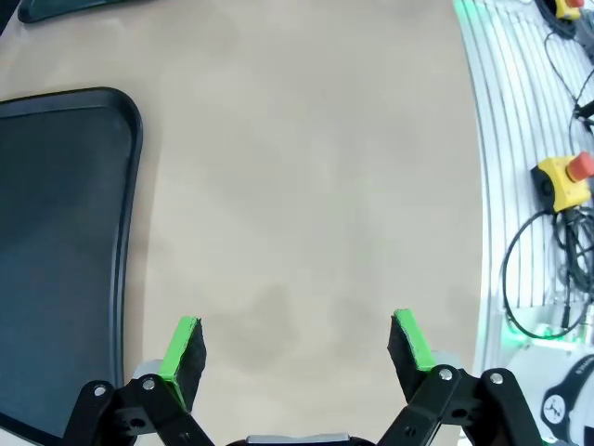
the surface at column 88, row 229 distance to camera (centimeters): 25
the surface at column 327, row 367 depth (centimeters): 25
direct distance the surface at column 391, row 382–the surface at column 88, row 229 (centimeters): 29
